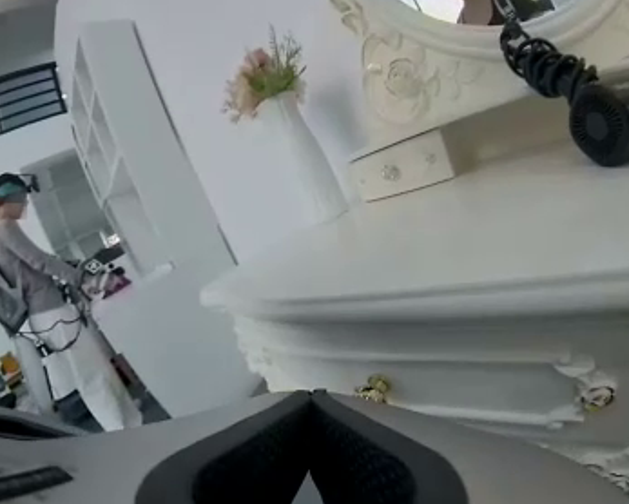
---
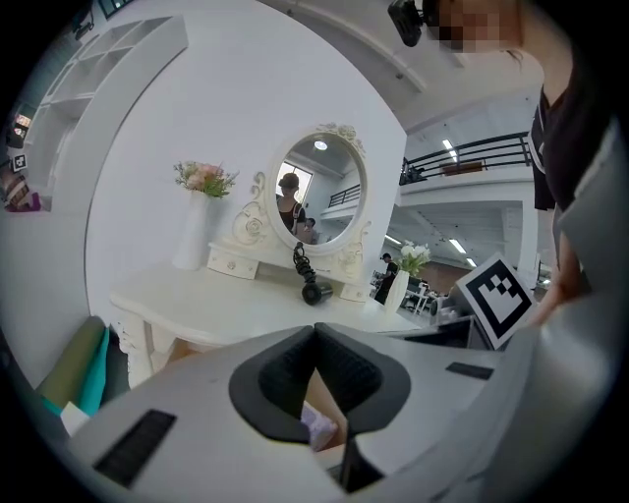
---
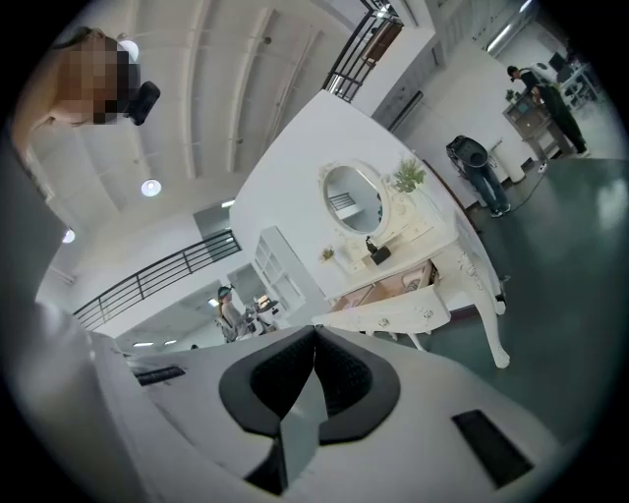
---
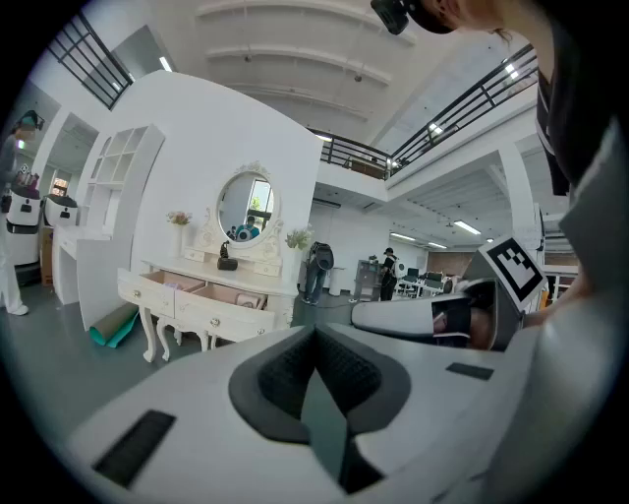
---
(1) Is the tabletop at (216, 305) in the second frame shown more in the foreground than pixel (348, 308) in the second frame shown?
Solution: yes
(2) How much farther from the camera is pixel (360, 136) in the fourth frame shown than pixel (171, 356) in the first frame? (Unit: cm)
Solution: 287.4 cm
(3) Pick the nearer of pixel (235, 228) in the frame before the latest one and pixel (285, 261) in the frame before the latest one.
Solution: pixel (285, 261) in the frame before the latest one
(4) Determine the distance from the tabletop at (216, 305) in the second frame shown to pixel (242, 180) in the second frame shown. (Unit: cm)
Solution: 48.2 cm
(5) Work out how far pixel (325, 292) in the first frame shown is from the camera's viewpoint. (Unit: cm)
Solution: 20.2 cm
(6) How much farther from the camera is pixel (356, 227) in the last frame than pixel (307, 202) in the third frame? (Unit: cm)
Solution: 255.5 cm
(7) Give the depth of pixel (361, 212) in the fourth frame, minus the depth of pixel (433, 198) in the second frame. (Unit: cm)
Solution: 181.7 cm
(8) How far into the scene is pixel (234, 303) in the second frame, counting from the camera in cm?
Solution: 32.2 cm
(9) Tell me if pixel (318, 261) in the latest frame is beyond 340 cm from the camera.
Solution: no
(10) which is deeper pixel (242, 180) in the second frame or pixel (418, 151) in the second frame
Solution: pixel (418, 151) in the second frame
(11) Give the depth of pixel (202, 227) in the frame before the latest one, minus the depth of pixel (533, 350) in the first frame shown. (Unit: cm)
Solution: 390.3 cm
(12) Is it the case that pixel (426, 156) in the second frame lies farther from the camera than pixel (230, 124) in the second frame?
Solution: yes
